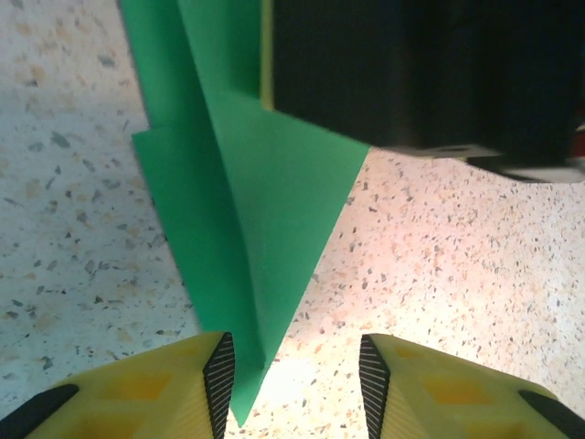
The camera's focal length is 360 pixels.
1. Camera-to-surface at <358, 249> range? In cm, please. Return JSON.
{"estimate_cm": 14}
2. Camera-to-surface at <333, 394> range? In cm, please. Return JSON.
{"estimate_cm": 14}
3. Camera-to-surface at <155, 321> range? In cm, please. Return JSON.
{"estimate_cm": 11}
